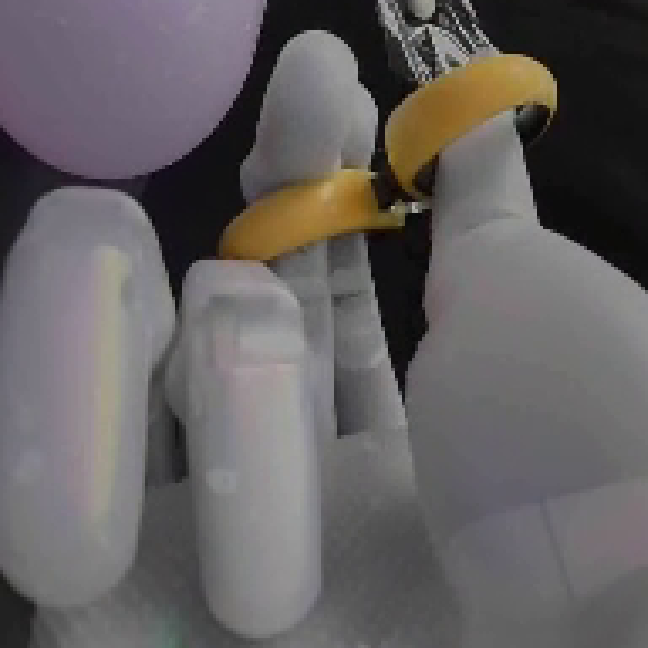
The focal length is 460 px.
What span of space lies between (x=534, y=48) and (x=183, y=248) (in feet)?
2.596

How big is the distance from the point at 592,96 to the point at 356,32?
1.749 ft

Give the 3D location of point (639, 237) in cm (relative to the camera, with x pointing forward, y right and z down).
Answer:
(76.0, 63.1, -12.0)

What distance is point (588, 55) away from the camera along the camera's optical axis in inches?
32.84

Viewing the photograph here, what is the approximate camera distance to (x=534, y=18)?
848mm

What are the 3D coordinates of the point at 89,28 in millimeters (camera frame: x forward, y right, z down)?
(144, -91, -82)

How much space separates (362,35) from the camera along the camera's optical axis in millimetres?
821

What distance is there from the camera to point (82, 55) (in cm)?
15.1

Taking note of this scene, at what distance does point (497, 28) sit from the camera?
839 millimetres

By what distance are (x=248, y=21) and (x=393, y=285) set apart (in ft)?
1.797

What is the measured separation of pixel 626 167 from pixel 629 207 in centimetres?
7.8

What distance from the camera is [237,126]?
0.791 metres

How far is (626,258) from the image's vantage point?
2.463 feet

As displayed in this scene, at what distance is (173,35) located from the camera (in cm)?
15.9

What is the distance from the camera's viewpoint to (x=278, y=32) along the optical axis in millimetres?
831

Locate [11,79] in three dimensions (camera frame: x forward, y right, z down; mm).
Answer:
(154, -131, -71)
